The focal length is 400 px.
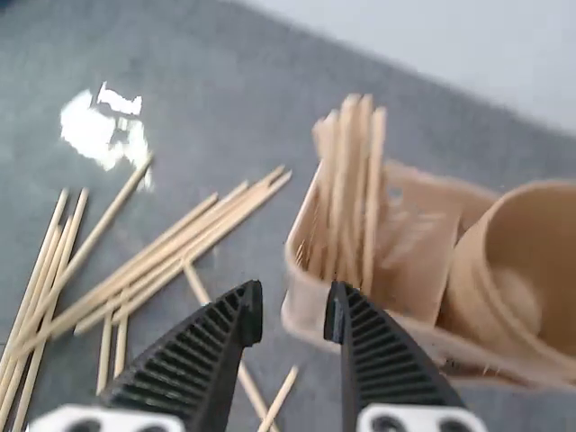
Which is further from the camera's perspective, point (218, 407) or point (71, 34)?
point (71, 34)

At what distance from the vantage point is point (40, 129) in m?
0.377

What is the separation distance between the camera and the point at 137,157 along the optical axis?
370 millimetres

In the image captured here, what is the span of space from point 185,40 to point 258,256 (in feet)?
0.836

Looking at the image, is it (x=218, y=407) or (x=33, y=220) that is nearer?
(x=218, y=407)

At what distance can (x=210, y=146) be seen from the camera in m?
0.380

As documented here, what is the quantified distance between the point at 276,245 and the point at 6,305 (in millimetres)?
212

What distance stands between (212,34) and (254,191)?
0.198 m

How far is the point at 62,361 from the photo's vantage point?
0.298 metres

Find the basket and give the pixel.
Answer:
(409, 247)

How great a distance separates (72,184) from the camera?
355mm

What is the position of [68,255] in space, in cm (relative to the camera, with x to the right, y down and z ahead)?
(-18.3, 3.1, 32.7)

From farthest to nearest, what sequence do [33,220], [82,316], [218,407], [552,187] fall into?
[33,220]
[82,316]
[552,187]
[218,407]

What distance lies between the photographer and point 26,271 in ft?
1.058

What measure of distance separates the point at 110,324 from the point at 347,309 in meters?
0.254

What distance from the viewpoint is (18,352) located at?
28.9 centimetres

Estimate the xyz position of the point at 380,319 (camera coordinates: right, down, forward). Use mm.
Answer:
(22, 27, 107)

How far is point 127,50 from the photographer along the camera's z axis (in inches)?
16.66

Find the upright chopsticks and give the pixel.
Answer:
[350, 190]
